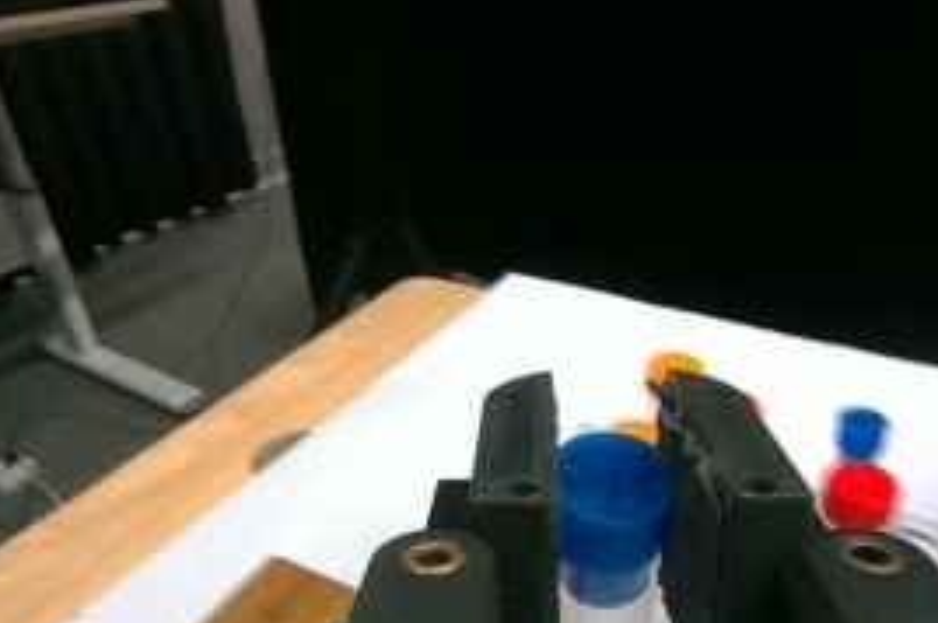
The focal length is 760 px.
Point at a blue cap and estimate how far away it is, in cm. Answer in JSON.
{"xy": [614, 474], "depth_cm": 9.2}
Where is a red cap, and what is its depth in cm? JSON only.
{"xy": [862, 491], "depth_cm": 21.3}
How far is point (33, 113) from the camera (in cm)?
180.2
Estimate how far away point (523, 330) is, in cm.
54.6
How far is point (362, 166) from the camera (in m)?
1.423
